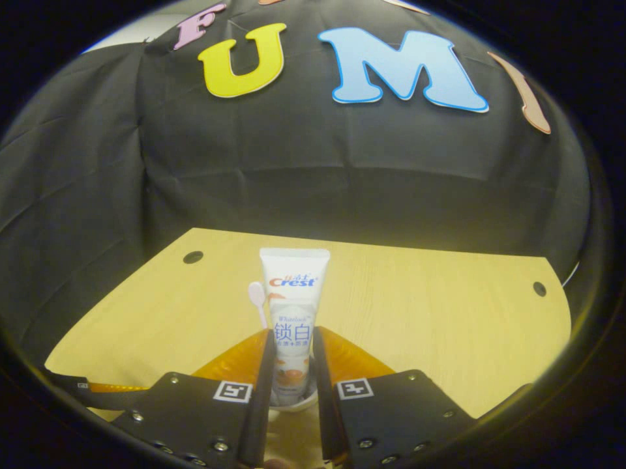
| estimated depth of the toothbrush located at (257, 296) (inches) | 5.6 |
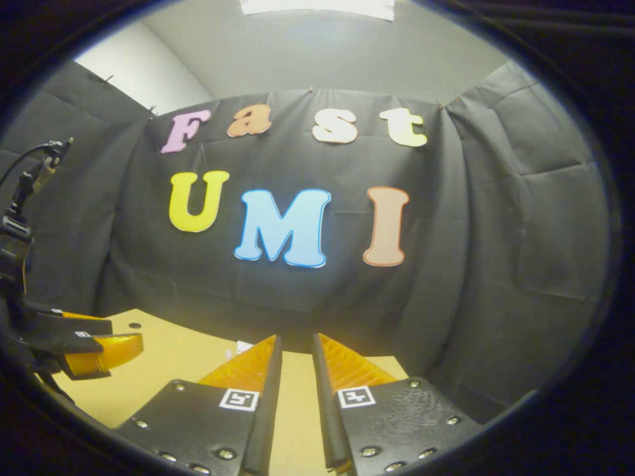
| estimated depth of the table located at (168, 360) (inches) | 15.5 |
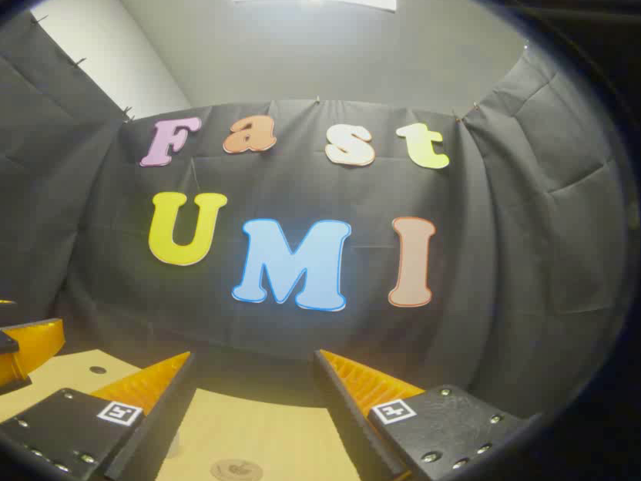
| estimated depth of the surface at (110, 90) (inches) | 34.3 |
